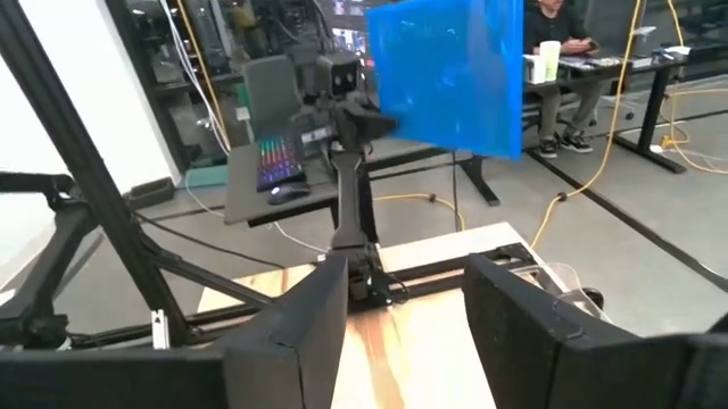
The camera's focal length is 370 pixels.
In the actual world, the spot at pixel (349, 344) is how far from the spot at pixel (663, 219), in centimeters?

About 236.9 centimeters, straight-line.

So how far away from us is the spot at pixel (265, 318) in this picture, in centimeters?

It's roughly 6.7 centimeters from the lens.

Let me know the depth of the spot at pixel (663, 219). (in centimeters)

Estimated at 220.1 centimeters.

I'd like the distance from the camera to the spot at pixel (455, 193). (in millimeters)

The spot at pixel (455, 193) sits about 2596 millimeters away.

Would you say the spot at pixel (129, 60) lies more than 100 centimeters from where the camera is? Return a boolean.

True

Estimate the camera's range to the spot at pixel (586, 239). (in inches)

Approximately 84.9 inches.

